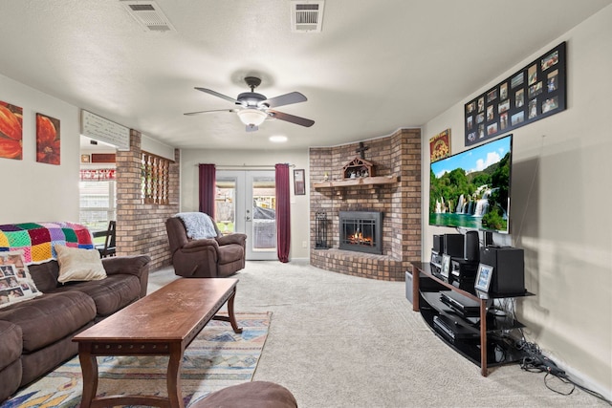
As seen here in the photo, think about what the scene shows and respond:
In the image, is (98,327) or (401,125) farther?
(401,125)

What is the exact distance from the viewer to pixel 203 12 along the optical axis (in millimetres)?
1749

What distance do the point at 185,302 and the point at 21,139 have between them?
2.40m

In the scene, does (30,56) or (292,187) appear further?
(292,187)

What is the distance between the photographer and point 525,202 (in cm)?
231

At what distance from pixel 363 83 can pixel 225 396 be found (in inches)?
103

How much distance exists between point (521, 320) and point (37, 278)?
12.8 ft

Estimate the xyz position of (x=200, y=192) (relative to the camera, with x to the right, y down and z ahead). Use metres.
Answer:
(-2.07, -0.22, 5.78)

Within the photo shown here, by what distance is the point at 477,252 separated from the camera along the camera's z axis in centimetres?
239

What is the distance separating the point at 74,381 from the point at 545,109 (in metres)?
3.66

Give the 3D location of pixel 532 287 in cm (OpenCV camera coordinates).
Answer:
(172, 63, 225)

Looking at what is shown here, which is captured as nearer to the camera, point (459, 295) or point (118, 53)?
point (118, 53)

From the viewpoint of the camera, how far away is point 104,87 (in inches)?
112

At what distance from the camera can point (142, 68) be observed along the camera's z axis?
245 centimetres

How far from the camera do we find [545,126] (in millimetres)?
2158

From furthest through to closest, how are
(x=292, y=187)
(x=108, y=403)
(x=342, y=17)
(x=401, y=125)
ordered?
(x=292, y=187) > (x=401, y=125) > (x=342, y=17) > (x=108, y=403)

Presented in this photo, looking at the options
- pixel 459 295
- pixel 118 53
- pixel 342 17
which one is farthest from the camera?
pixel 459 295

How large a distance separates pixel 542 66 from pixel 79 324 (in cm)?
382

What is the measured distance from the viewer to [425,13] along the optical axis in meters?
1.77

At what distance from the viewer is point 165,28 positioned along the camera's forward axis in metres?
1.88

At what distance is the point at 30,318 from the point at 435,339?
9.32 ft

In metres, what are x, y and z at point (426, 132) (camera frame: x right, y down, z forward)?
(1.69, -1.01, 4.15)

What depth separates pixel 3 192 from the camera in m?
2.65
